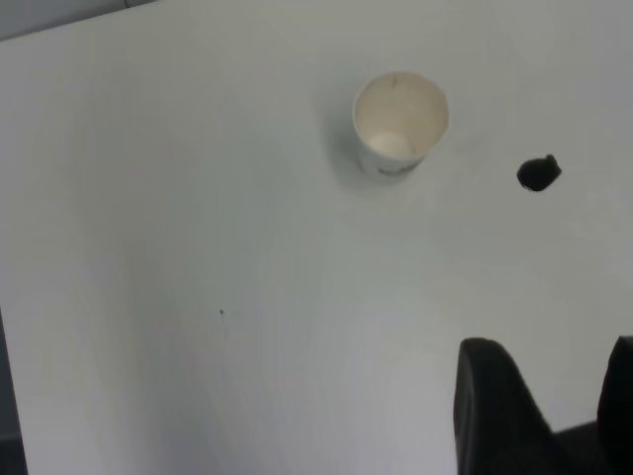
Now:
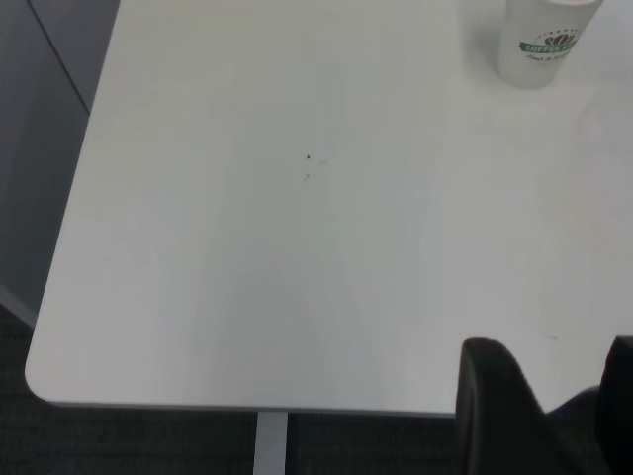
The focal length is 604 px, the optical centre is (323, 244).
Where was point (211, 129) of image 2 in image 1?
[121, 309]
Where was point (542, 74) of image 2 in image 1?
[402, 175]
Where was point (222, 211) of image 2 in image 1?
[161, 392]
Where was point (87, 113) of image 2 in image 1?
out of view
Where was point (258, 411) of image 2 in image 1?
out of view
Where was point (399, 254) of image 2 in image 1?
[325, 386]
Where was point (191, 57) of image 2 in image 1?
[74, 234]
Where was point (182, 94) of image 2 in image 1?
[80, 279]
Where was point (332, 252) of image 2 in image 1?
[270, 402]
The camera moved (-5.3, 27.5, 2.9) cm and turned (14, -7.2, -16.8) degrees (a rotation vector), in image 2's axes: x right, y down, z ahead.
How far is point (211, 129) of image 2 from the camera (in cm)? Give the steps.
Match in image 1: (121, 309)
Lens distortion: small
Without the rotation = (121, 309) rotated by (-14, 7.2, 16.8) degrees = (163, 406)
Shift in y = 406 - 129 = 277 px
Pixels from centre = 406 - 244 = 162 px
Depth = (focal length * move down - pixels from centre * move ahead) / shift = (604 * 27.5 - 162 * 2.9) / 277 = (16610 - 469.8) / 277 = 16140.2 / 277 = 58.3 cm
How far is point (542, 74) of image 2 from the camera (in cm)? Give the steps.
Match in image 1: (402, 175)
Lens distortion: small
Without the rotation = (402, 175) rotated by (-14, 7.2, 16.8) degrees = (476, 360)
Shift in y = 360 - 74 = 286 px
Pixels from centre = 360 - 244 = 116 px
Depth = (focal length * move down - pixels from centre * move ahead) / shift = (604 * 27.5 - 116 * 2.9) / 286 = (16610 - 336.4) / 286 = 16273.6 / 286 = 56.9 cm
